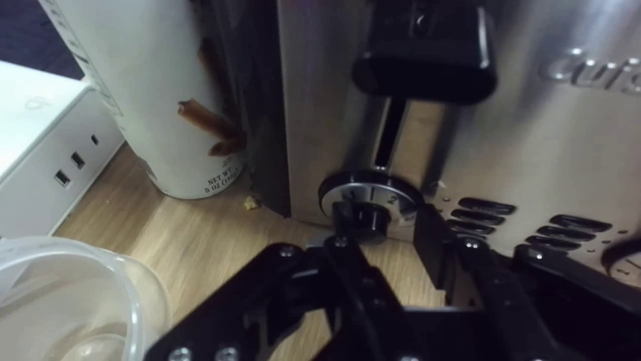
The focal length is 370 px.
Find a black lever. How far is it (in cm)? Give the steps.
Pixel: (425, 55)
Opposite edges: (367, 42), (494, 56)
Size in the image = √((494 - 367)² + (56 - 42)²) = 128 px
Real size ≈ 2.9 cm
Depth = focal length × real size / size in the image = 370 × 2.9 / 128 = 8.4 cm
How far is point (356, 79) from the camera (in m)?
0.091
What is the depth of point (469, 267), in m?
0.107
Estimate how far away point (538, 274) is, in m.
0.114
